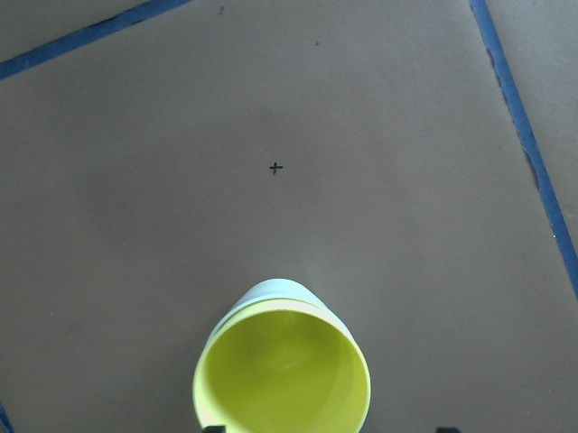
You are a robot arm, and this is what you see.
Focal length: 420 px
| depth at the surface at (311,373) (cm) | 25 |
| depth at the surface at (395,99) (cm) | 28 |
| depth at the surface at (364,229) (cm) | 28 |
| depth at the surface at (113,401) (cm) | 28 |
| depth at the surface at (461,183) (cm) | 28 |
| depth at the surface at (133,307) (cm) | 28 |
